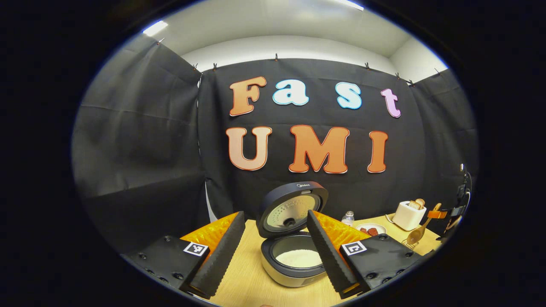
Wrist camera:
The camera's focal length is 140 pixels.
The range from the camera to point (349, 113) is 73.2 centimetres.
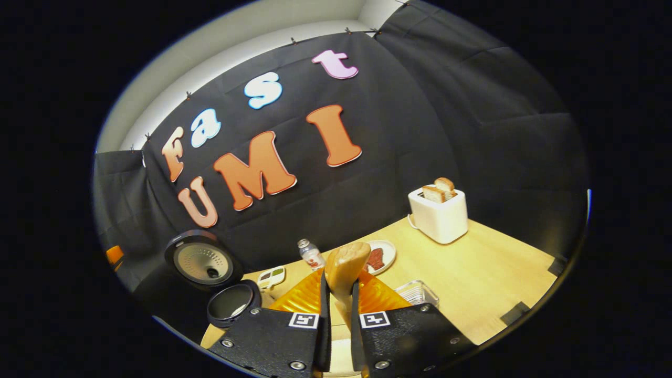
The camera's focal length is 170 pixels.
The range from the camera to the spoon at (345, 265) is 9.4 centimetres.
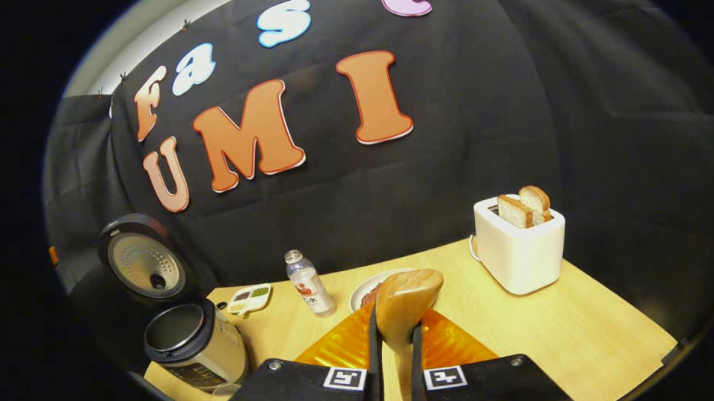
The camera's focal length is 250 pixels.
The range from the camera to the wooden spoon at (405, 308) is 9.1 centimetres.
